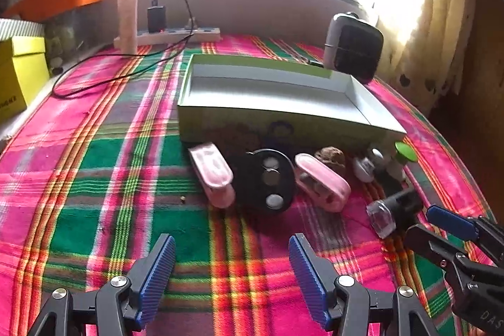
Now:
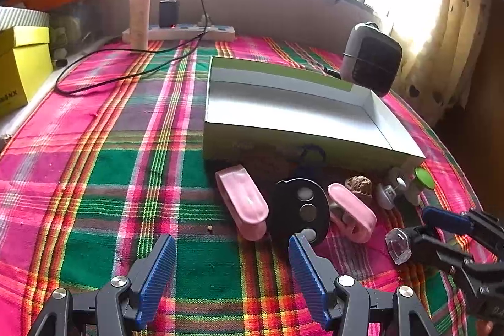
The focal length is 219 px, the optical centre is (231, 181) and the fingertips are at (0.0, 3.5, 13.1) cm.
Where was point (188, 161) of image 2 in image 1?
[167, 144]
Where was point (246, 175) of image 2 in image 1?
[215, 149]
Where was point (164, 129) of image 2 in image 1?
[148, 119]
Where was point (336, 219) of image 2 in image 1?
[307, 188]
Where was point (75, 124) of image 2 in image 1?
[69, 121]
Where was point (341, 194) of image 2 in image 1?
[310, 164]
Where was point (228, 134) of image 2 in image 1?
[200, 115]
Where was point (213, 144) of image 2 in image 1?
[188, 125]
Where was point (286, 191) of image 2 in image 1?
[253, 161]
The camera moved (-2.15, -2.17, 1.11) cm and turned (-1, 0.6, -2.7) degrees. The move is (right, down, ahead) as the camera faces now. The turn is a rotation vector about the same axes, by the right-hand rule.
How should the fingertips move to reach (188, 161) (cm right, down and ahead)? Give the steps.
Same point in image 1: (167, 144)
Lens distortion: small
Corrected for the turn = (167, 144) rotated by (1, -0.6, 2.7) degrees = (166, 137)
Shift in y = 137 − 161 = -24 px
Pixels from centre = 137 − 181 = -44 px
Depth = (focal length × move down − pixels from centre × move ahead) / shift = (219 × (-2.17) − (-44) × 1.11) / (-24) = (-475.23 − (-48.84)) / (-24) = -426.39 / (-24) = 17.8 cm
Right of the camera = (x − centre x) × depth / focal length = (188 − 231) × 17.8 / 219 = -3.5 cm
Down from the camera = (y − centre y) × depth / focal length = (161 − 181) × 17.8 / 219 = -1.6 cm
From the fingertips = (right, down, depth) − fingertips = (-3.5, -1.6, 17.8) − (0.0, 3.5, 13.1) = (-3.5, -5.1, 4.7) cm
If I closed now, would that point be between the fingertips? no
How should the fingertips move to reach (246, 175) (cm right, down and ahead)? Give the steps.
Same point in image 1: (215, 149)
Lens distortion: small
Corrected for the turn = (215, 149) rotated by (1, -0.6, 2.7) degrees = (214, 144)
Shift in x = 214 − 246 = -32 px
Pixels from centre = 214 − 231 = -17 px
Depth = (focal length × move right − pixels from centre × move ahead) / shift = (219 × (-2.15) − (-17) × 1.11) / (-32) = (-470.85 − (-18.87)) / (-32) = -451.98 / (-32) = 14.1 cm
Right of the camera = (x − centre x) × depth / focal length = (246 − 231) × 14.1 / 219 = 1.0 cm
Down from the camera = (y − centre y) × depth / focal length = (175 − 181) × 14.1 / 219 = -0.4 cm
From the fingertips = (right, down, depth) − fingertips = (1.0, -0.4, 14.1) − (0.0, 3.5, 13.1) = (1.0, -3.9, 1.0) cm
If I closed now, would that point be between the fingertips? no
